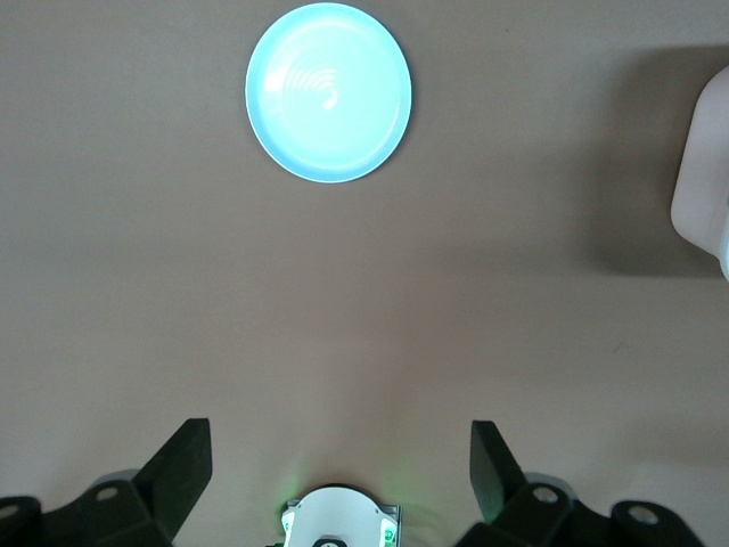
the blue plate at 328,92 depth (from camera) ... 49.1 cm.
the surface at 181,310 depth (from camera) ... 60.7 cm.
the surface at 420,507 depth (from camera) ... 70.5 cm.
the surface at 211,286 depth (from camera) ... 59.2 cm.
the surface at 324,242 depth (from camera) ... 56.0 cm.
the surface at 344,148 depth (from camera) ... 51.1 cm.
